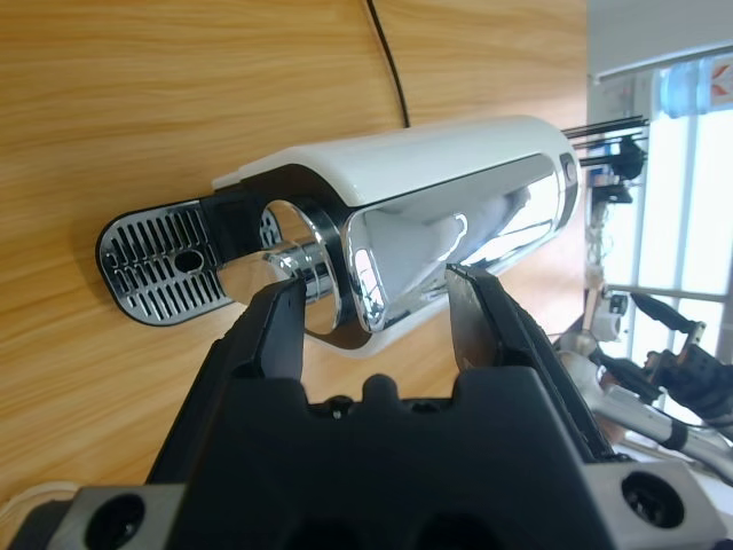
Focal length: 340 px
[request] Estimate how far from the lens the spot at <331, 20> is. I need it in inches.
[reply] Around 12.9 in
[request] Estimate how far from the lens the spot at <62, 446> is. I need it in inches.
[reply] Around 9.5 in
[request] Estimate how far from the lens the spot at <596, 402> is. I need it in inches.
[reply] Around 21.4 in
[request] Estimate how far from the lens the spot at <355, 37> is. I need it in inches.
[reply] Around 13.7 in
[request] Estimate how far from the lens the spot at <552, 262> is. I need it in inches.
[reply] Around 30.1 in
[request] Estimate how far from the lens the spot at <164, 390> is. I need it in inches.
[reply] Around 11.1 in
